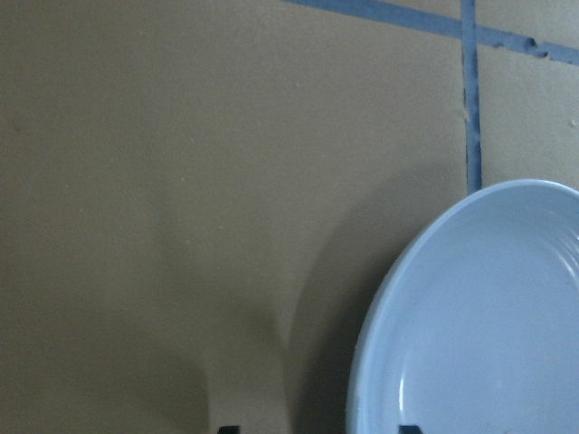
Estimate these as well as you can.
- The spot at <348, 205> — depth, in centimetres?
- 18.6 cm
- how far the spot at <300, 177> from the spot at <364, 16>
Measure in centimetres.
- 8.2 cm
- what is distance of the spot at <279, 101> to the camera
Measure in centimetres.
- 17.5 cm
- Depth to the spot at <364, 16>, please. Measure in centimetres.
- 19.2 cm
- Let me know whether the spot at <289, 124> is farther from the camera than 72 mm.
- Yes
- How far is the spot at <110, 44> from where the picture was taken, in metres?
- 0.151 m
